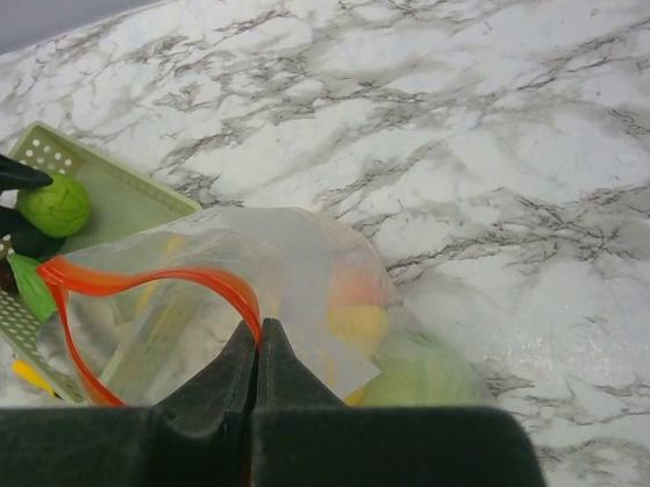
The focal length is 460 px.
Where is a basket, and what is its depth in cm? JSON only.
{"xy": [131, 203], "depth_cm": 54.1}
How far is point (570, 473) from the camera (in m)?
0.318
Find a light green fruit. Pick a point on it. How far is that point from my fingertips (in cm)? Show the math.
Where the fingertips would meet: pixel (262, 330), depth: about 14.9 cm
Light green fruit: pixel (57, 208), depth: about 46.9 cm
Forward = object depth - fingertip depth = 46.9 - 14.9 = 32.0 cm
Right of the fingertips: about -22.5 cm
Down from the fingertips: about -8.3 cm
Straight-line distance = sqrt(forward^2 + right^2 + down^2) = sqrt(32.0^2 + (-22.5)^2 + (-8.3)^2) = 40.0 cm
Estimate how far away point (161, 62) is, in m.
0.601
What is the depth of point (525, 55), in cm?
41.8
